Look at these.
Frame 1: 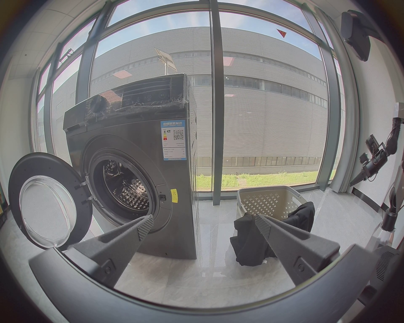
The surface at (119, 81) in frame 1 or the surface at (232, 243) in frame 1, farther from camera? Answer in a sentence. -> The surface at (119, 81) in frame 1 is further away.
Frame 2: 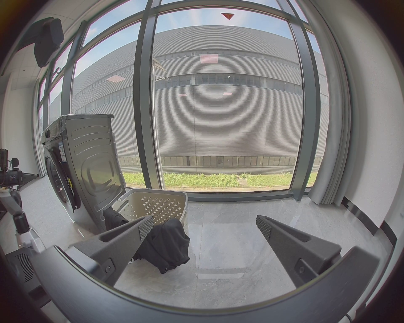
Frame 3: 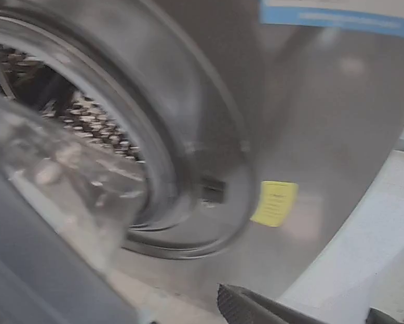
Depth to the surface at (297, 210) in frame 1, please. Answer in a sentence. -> The depth is 16.3 inches.
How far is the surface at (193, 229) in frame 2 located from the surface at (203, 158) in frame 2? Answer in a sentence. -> I'd say 23.2 inches.
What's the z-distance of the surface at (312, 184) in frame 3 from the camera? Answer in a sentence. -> Its depth is about 6.6 inches.
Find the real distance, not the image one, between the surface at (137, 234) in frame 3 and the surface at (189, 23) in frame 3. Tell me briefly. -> Estimated: 11.9 inches.
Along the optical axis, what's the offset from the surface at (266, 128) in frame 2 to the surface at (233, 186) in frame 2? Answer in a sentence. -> It's 7.7 inches deeper.
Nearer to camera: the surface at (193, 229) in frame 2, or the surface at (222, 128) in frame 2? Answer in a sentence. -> It looks like the surface at (193, 229) in frame 2 is nearer.
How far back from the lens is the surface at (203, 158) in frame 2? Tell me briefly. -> About 38.5 inches from the camera.
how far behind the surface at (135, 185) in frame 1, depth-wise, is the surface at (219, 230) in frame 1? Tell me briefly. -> Roughly 3.6 inches.
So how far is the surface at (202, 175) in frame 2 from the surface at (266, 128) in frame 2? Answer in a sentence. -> I'd say 28.5 inches.
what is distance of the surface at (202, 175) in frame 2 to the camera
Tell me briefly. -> Roughly 40.5 inches from the viewpoint.
